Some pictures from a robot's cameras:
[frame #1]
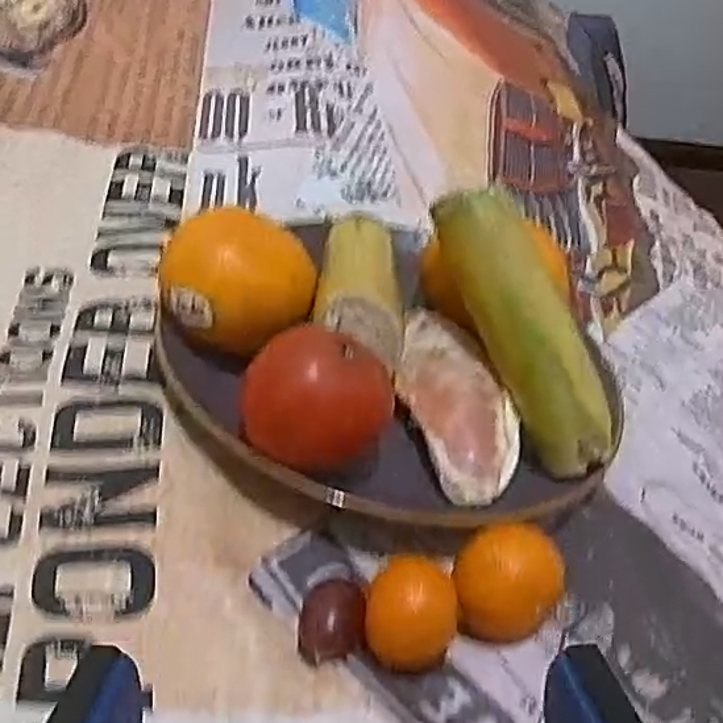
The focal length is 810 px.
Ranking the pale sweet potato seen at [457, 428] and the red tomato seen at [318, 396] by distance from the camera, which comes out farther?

The pale sweet potato.

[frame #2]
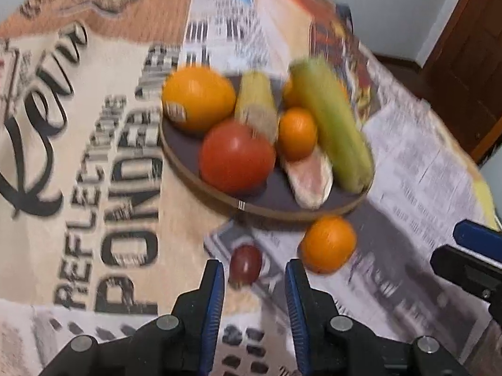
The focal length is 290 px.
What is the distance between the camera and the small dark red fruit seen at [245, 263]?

17.7 centimetres.

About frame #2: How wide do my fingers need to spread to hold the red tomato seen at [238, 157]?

4.8 centimetres.

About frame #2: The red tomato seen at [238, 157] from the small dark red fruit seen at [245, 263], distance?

6.6 centimetres.

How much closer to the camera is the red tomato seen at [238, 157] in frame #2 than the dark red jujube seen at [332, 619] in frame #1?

7.3 centimetres.

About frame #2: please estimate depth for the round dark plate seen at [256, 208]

18.7 centimetres.

